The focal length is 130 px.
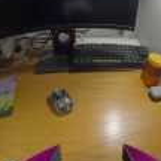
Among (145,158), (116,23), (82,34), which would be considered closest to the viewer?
(145,158)

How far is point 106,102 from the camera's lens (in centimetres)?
42.6

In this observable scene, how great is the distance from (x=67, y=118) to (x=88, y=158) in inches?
5.43

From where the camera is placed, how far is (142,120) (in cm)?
36.9

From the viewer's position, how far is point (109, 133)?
341 millimetres

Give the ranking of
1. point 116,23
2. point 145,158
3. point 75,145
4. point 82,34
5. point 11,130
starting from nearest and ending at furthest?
1. point 145,158
2. point 75,145
3. point 11,130
4. point 116,23
5. point 82,34

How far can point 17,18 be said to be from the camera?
15.66 inches

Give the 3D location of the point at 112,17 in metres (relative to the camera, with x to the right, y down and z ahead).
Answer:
(0.110, -0.235, 0.427)

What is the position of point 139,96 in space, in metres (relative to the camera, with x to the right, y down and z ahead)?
(0.216, 0.054, 0.444)

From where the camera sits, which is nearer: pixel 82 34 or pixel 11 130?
pixel 11 130

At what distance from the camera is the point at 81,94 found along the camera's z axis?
451 millimetres

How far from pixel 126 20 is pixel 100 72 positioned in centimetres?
24.0

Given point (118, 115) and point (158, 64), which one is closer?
point (118, 115)

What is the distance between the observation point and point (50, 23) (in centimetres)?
42.9

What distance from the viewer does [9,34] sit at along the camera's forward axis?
0.431 m

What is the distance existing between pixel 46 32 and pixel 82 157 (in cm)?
67.6

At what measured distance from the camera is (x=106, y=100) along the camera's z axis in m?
0.431

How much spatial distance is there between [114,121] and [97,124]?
0.052 metres

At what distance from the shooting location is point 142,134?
1.083ft

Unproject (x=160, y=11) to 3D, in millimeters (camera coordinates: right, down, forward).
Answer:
(330, -318, 425)

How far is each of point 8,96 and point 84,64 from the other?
12.79 inches

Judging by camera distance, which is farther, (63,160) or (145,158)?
(63,160)

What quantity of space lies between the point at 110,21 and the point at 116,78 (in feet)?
0.746
